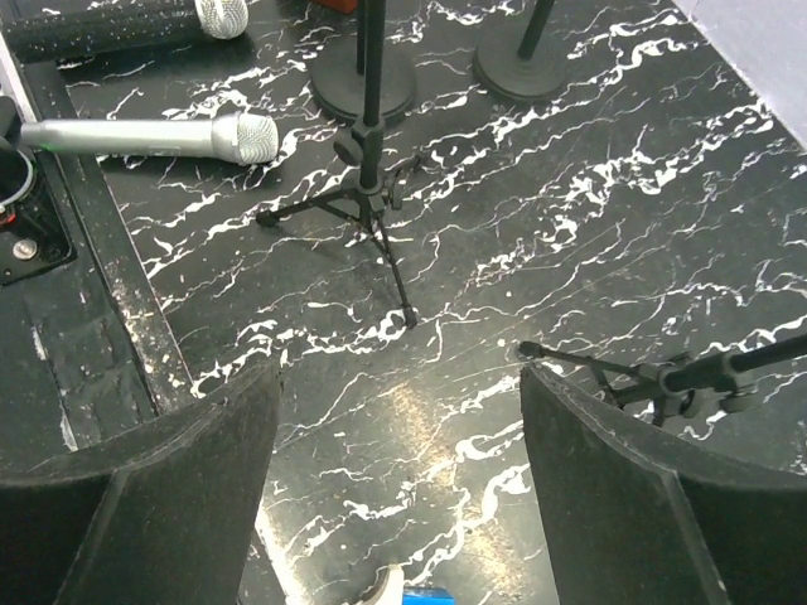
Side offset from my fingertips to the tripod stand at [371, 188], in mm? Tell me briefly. That's 24 millimetres left.
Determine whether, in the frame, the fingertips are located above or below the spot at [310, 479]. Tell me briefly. The fingertips appear above the spot at [310, 479] in the frame.
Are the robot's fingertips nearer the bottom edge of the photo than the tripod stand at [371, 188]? Yes.
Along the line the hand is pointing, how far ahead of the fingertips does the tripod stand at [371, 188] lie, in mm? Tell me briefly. 238 millimetres ahead.
